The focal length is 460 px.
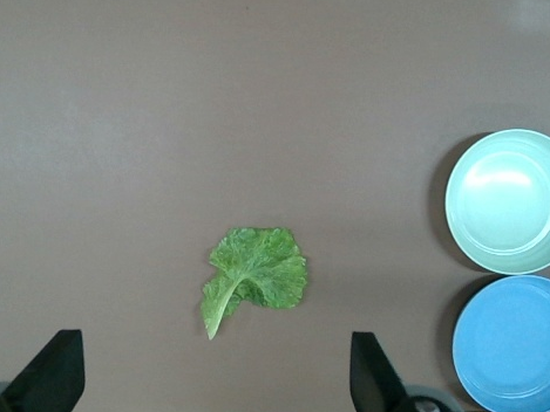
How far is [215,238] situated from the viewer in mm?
618

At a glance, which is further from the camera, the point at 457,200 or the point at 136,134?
the point at 457,200

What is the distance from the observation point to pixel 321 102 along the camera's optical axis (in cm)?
62.6

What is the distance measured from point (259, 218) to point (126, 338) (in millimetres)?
245

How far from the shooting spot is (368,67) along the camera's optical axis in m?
0.631

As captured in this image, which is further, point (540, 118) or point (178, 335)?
point (540, 118)

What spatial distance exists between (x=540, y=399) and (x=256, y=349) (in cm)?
40.4

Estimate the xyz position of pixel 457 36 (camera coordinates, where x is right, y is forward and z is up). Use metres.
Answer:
(0.257, 0.643, 0.238)

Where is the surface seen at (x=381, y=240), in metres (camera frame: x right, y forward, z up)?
(0.147, 0.644, -0.048)

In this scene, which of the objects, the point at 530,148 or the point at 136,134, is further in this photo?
the point at 530,148

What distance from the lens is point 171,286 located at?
2.017ft

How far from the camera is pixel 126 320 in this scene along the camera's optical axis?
2.002 ft

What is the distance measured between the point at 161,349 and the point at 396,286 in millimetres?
336

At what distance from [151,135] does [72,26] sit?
182 mm

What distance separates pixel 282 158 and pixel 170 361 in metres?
0.316

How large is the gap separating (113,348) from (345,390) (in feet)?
1.066

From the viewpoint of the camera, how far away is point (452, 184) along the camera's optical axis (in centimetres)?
63.4

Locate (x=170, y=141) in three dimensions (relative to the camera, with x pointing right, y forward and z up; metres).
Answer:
(-0.142, 0.605, 0.088)

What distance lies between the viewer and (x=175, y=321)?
61.8 cm

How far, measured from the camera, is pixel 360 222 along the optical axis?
0.640m

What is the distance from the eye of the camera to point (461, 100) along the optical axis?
2.126 feet
